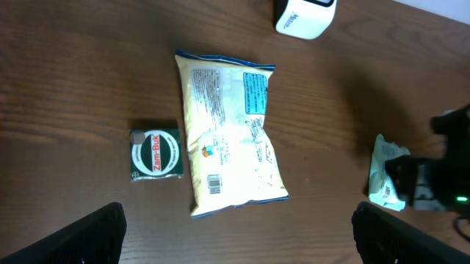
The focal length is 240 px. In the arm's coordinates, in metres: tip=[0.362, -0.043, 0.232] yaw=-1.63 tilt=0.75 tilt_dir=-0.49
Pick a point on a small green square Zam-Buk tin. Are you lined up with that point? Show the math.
Small green square Zam-Buk tin: pixel (156, 144)
Where the gripper would land, going straight down: (170, 192)
Gap right in the picture ≈ -0.024 m
Gap up in the picture ≈ 0.060 m
Picture right, in the arm's axes = (cos(yaw), sin(yaw)) = (cos(-1.63), sin(-1.63)) = (-0.059, -0.998)
Picture up, in the arm's axes = (-sin(yaw), cos(yaw)) = (0.998, -0.059)
Move = gap right · picture right + gap up · picture up = -0.024 · (-0.059, -0.998) + 0.060 · (0.998, -0.059) = (0.061, 0.020) m
Goal = tip + move = (0.362, -0.043) + (0.061, 0.020) = (0.423, -0.023) m
Length of the move = √(0.061² + 0.020²) = 0.064 m
Lined up (within 0.02 m)? 0.064 ≥ 0.02, so no
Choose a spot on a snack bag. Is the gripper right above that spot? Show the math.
Snack bag: pixel (237, 180)
Where the gripper would land, going straight down: (170, 192)
Gap right in the picture ≈ 0.078 m
Gap up in the picture ≈ 0.018 m
Picture right, in the arm's axes = (cos(yaw), sin(yaw)) = (cos(-1.63), sin(-1.63)) = (-0.059, -0.998)
Picture up, in the arm's axes = (-sin(yaw), cos(yaw)) = (0.998, -0.059)
Move = gap right · picture right + gap up · picture up = 0.078 · (-0.059, -0.998) + 0.018 · (0.998, -0.059) = (0.013, -0.079) m
Goal = tip + move = (0.362, -0.043) + (0.013, -0.079) = (0.375, -0.122) m
Length of the move = √(0.013² + (-0.079)²) = 0.080 m
Lined up (within 0.02 m)? 0.080 ≥ 0.02, so no
